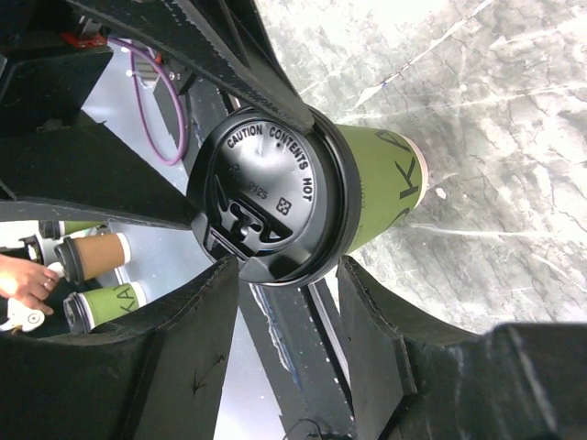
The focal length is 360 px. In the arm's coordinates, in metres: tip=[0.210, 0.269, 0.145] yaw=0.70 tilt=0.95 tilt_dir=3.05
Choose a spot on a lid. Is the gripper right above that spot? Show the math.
Lid: pixel (270, 205)
Spot straight below the gripper: (298, 258)
Gap right in the picture ≈ -0.017 m
Gap up in the picture ≈ 0.020 m
Picture right, in the arm's axes = (cos(yaw), sin(yaw)) = (cos(0.70), sin(0.70)) = (0.765, 0.644)
Picture up, in the arm's axes = (-sin(yaw), cos(yaw)) = (-0.644, 0.765)
Move = gap right × picture right + gap up × picture up = -0.017 × (0.765, 0.644) + 0.020 × (-0.644, 0.765) = (-0.026, 0.004) m
Goal = tip + move = (0.210, 0.269) + (-0.026, 0.004) = (0.184, 0.273) m
Length of the move = √((-0.026)² + 0.004²) = 0.026 m
Lined up (within 0.02 m)? 0.026 ≥ 0.02, so no
